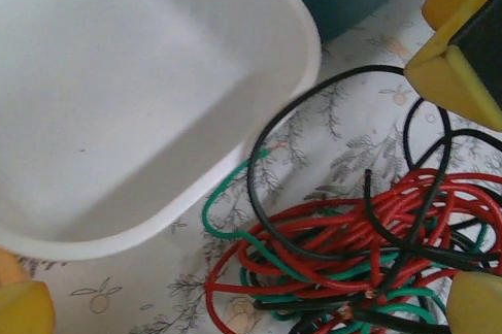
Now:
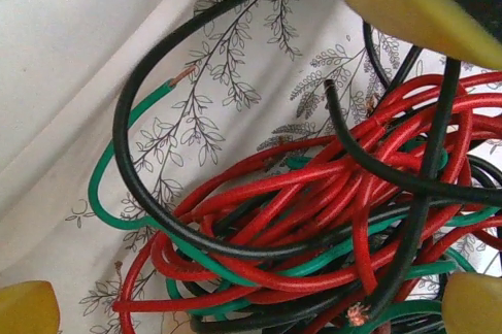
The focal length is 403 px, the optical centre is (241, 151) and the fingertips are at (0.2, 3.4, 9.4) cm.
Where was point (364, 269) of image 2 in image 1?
[375, 277]
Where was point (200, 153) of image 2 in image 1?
[263, 194]
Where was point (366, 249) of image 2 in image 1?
[378, 266]
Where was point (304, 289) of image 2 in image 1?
[338, 287]
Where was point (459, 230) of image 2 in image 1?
[437, 273]
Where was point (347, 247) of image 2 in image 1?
[366, 267]
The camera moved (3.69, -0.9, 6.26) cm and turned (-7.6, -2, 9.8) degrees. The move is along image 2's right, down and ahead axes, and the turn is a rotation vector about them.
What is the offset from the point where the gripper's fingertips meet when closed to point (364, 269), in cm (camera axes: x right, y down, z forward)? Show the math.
In image 1: (375, 277)
Lens distortion: small
Corrected for the turn = (375, 277) rotated by (7.6, 2, -9.8) degrees = (402, 197)
Shift in y = 197 - 269 = -72 px
Pixels from centre = 197 - 151 = 46 px
Depth = (focal length × move down - pixels from centre × move ahead) / shift = (403 × (-0.9) - 46 × 6.26) / (-72) = (-362.7 - 287.96) / (-72) = -650.66 / (-72) = 9.0 cm
Right of the camera = (x - centre x) × depth / focal length = (364 - 241) × 9.0 / 403 = 2.7 cm
Down from the camera = (y - centre y) × depth / focal length = (269 - 151) × 9.0 / 403 = 2.6 cm
Offset = (right, down, depth) - fingertips = (2.7, 2.6, 9.0) - (0.2, 3.4, 9.4) = (2.5, -0.8, -0.4) cm
Between the fingers? maybe
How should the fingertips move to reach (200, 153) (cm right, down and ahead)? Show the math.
In image 1: (263, 194)
Lens distortion: small
Corrected for the turn = (263, 194) rotated by (7.6, 2, -9.8) degrees = (279, 135)
Shift in x = 279 - 200 = 79 px
Pixels from centre = 279 - 241 = 38 px
Depth = (focal length × move right - pixels from centre × move ahead) / shift = (403 × 3.69 - 38 × 6.26) / 79 = (1487.07 - 237.88) / 79 = 1249.19 / 79 = 15.8 cm
Right of the camera = (x - centre x) × depth / focal length = (200 - 241) × 15.8 / 403 = -1.6 cm
Down from the camera = (y - centre y) × depth / focal length = (153 - 151) × 15.8 / 403 = 0.1 cm
Offset = (right, down, depth) - fingertips = (-1.6, 0.1, 15.8) - (0.2, 3.4, 9.4) = (-1.8, -3.3, 6.4) cm
Between the fingers? no
